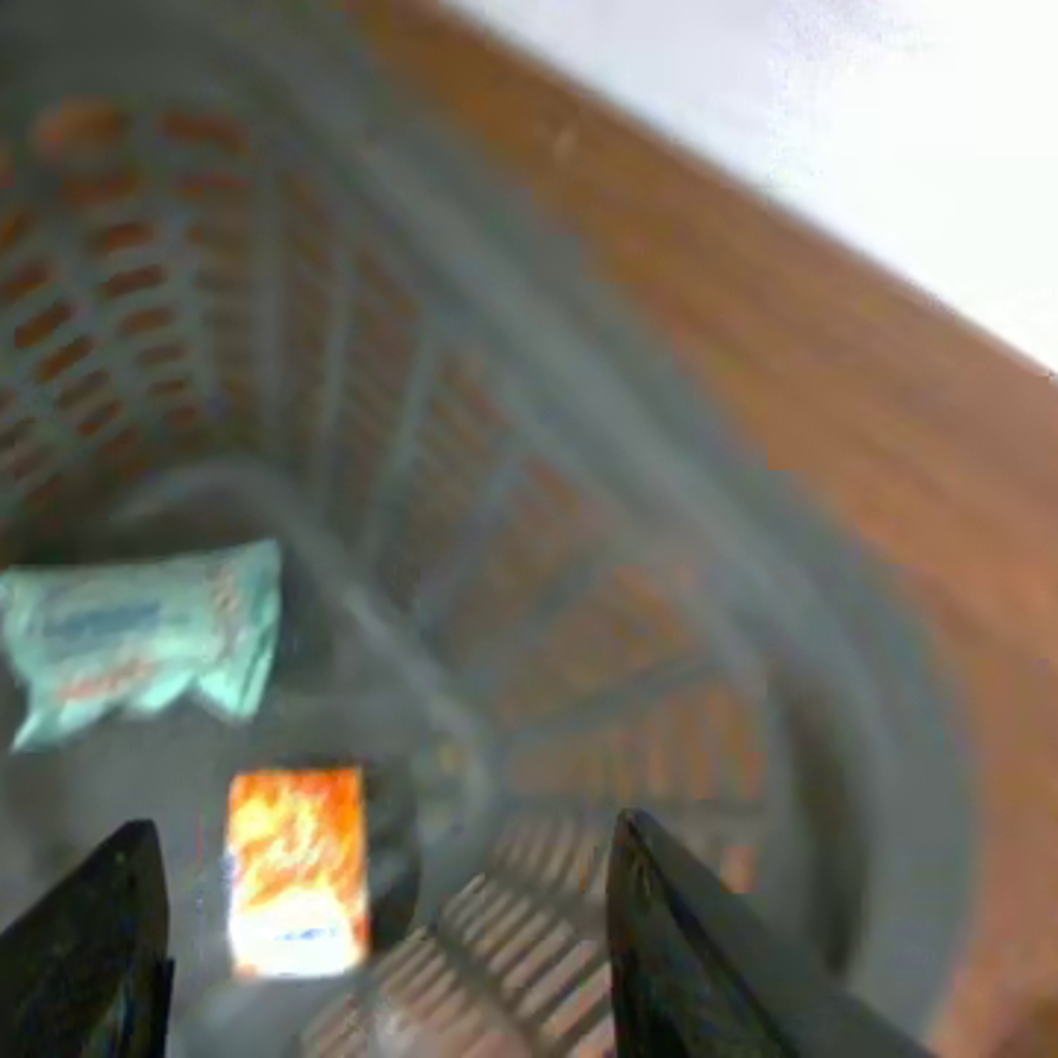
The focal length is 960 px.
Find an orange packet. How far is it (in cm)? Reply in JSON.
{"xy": [298, 865], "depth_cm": 37.8}
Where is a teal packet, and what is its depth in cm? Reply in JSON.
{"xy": [142, 639], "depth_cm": 39.5}
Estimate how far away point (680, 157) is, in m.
0.55
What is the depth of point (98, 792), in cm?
40.7
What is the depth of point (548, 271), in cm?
19.8
